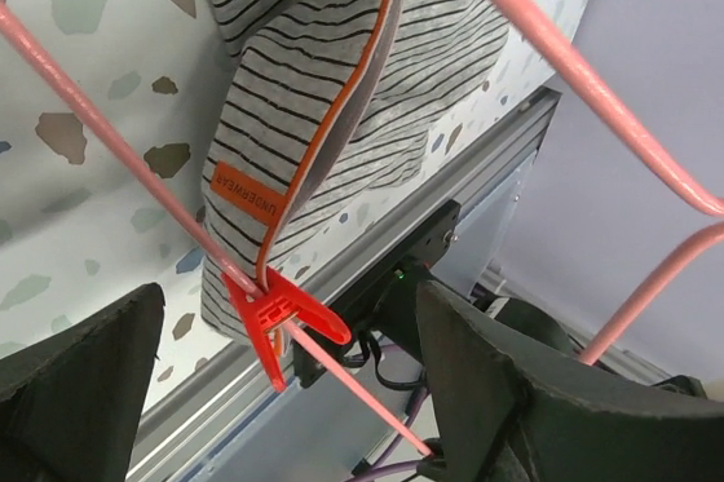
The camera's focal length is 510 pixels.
On the horizontal axis of the image, the gripper is positioned relative to the striped cloth seen at [357, 31] on the left.
In image terms, the vertical direction the red clip must move to reach the striped cloth seen at [357, 31] is up.
